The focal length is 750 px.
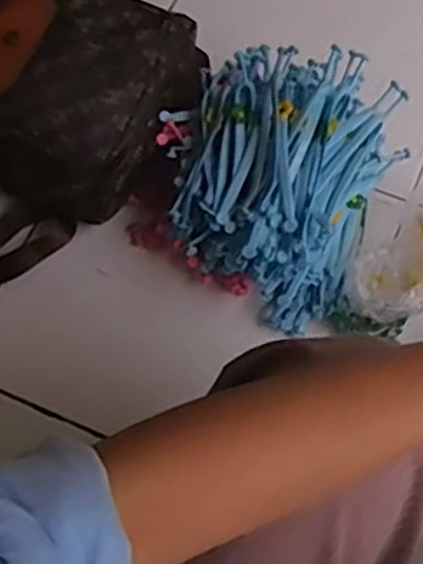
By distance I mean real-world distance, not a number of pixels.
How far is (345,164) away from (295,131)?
0.07 metres

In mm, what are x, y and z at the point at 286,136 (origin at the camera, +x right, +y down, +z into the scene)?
(74, -144, 744)

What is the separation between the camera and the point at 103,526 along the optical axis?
0.893ft

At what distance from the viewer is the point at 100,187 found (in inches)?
31.92

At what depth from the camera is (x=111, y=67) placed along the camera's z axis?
80.0cm

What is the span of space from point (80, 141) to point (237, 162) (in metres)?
0.17

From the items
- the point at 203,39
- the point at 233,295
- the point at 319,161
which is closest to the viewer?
the point at 319,161

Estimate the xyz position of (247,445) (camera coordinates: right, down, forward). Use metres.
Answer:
(0.015, 0.069, 0.319)

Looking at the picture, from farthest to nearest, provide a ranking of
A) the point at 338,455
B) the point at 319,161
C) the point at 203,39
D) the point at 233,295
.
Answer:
1. the point at 203,39
2. the point at 233,295
3. the point at 319,161
4. the point at 338,455

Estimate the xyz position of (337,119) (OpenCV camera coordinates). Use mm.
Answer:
(129, -167, 771)

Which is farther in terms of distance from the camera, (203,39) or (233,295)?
(203,39)

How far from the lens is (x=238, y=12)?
1.02m

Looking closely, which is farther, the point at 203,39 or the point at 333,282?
the point at 203,39

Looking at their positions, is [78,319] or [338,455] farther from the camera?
[78,319]

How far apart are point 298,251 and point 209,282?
126mm

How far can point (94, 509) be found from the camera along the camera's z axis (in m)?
0.27

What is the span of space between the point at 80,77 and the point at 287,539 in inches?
22.24

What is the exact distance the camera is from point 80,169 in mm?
789

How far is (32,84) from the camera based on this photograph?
0.79m

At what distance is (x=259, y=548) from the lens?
386mm

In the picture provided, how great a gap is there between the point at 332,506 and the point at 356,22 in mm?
810

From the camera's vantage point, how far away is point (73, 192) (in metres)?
0.80

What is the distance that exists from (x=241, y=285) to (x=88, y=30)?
1.035 feet
